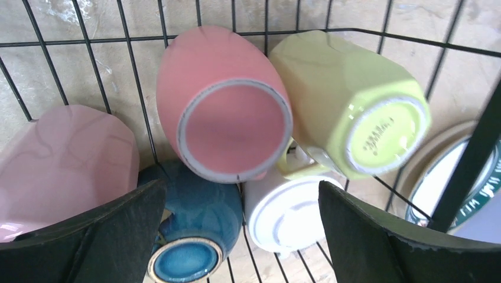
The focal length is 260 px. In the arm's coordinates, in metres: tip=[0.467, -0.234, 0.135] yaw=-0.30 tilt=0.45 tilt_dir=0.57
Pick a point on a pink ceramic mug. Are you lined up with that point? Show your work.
Pink ceramic mug: pixel (223, 106)
Spot straight below the gripper: (209, 111)
Gap right in the image ~ -0.008 m, ignoring height (the point only appears right of the landing spot because of the viewpoint)
Gap up in the image ~ 0.050 m
Image right, in the arm's axes = (cos(yaw), sin(yaw)) = (cos(-0.30), sin(-0.30)) = (0.955, -0.296)
Image up, in the arm's axes = (-sin(yaw), cos(yaw)) = (0.296, 0.955)
Move = gap right * image right + gap up * image up = -0.008 * (0.955, -0.296) + 0.050 * (0.296, 0.955) = (0.007, 0.050) m
Goal = tip + move = (0.467, -0.234) + (0.007, 0.050) = (0.474, -0.184) m
Length of the move = sqrt(0.007**2 + 0.050**2) = 0.050 m
Lined up (within 0.02 m)? 0.050 >= 0.02, so no
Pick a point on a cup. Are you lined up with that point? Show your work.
Cup: pixel (280, 198)
Spot straight below the gripper: (209, 111)
Gap right in the image ~ 0.050 m
Gap up in the image ~ -0.063 m
Image right, in the arm's axes = (cos(yaw), sin(yaw)) = (cos(-0.30), sin(-0.30)) = (0.955, -0.296)
Image up, in the arm's axes = (-sin(yaw), cos(yaw)) = (0.296, 0.955)
Move = gap right * image right + gap up * image up = 0.050 * (0.955, -0.296) + (-0.063) * (0.296, 0.955) = (0.029, -0.075) m
Goal = tip + move = (0.467, -0.234) + (0.029, -0.075) = (0.496, -0.309) m
Length of the move = sqrt(0.029**2 + (-0.075)**2) = 0.080 m
Lined up (within 0.02 m)? 0.080 >= 0.02, so no
